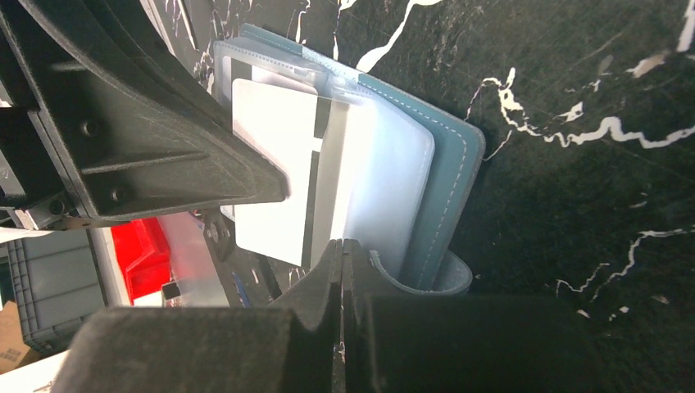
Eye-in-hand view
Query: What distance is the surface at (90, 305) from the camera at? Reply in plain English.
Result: The surface at (90, 305) lies at roughly 1.834 metres from the camera.
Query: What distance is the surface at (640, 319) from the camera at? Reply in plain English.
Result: The surface at (640, 319) lies at roughly 0.077 metres from the camera.
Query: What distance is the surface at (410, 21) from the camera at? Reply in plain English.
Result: The surface at (410, 21) lies at roughly 0.110 metres from the camera.
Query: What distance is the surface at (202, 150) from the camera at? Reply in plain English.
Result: The surface at (202, 150) lies at roughly 0.145 metres from the camera.
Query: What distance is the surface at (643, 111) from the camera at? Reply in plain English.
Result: The surface at (643, 111) lies at roughly 0.069 metres from the camera.
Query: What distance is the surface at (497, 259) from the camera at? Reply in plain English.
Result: The surface at (497, 259) lies at roughly 0.103 metres from the camera.
